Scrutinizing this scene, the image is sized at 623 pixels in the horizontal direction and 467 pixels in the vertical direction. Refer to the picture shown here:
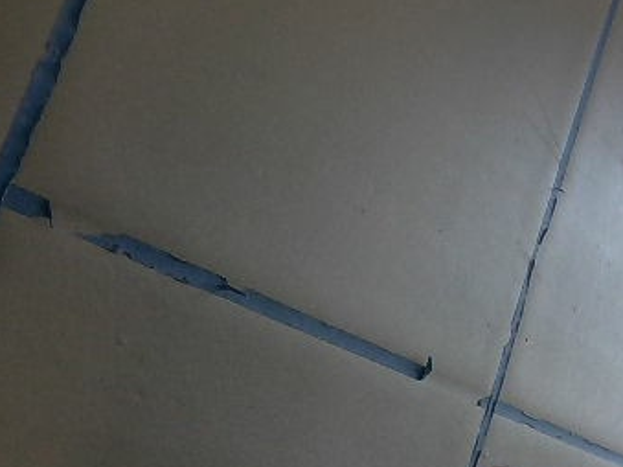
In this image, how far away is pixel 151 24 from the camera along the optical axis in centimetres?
40.2

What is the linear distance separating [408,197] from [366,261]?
0.174ft

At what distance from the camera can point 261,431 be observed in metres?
0.468

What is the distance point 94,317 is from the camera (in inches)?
15.53

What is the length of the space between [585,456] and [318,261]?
1.265ft

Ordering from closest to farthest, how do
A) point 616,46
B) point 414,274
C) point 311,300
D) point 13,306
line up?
point 13,306 < point 311,300 < point 414,274 < point 616,46

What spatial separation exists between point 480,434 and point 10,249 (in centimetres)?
37.6

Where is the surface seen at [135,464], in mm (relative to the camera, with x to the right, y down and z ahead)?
(-83, 110, 416)

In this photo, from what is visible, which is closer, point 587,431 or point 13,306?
point 13,306

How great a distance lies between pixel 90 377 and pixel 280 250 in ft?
0.397

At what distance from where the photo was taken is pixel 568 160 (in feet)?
2.177

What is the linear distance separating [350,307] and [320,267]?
35 millimetres

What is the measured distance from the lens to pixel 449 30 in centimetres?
54.8

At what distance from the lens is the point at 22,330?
37.3 cm

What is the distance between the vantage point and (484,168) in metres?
0.587

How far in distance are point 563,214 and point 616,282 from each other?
0.119 m

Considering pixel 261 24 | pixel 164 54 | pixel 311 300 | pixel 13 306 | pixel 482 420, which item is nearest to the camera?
pixel 13 306

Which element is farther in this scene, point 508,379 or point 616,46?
point 616,46

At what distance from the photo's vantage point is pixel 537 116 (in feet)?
2.054

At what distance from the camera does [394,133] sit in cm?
51.9

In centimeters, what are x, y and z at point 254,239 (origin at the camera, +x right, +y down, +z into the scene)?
(-2.9, 0.3, 45.3)

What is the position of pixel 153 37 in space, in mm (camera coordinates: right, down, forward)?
(-71, -89, 403)

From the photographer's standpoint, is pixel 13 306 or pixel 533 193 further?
pixel 533 193
